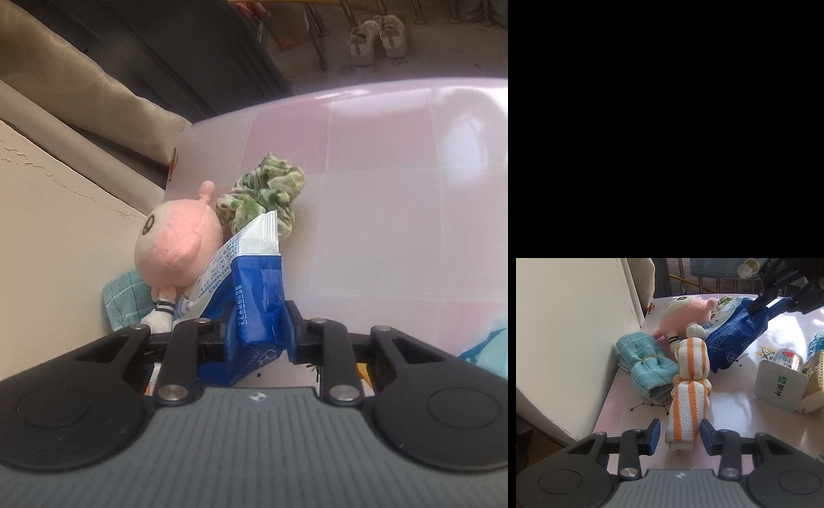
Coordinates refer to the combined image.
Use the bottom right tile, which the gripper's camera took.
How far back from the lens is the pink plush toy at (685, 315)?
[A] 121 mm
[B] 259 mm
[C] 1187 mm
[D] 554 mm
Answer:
[B] 259 mm
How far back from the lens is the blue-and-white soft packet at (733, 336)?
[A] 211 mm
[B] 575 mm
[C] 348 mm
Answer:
[A] 211 mm
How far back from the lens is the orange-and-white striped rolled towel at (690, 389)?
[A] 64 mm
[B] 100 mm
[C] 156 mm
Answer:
[C] 156 mm
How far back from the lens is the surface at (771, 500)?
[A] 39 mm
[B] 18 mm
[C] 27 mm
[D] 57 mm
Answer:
[A] 39 mm
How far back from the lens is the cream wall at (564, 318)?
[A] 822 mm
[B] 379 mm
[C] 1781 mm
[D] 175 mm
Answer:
[D] 175 mm
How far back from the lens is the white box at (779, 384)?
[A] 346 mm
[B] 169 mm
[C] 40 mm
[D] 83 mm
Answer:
[B] 169 mm
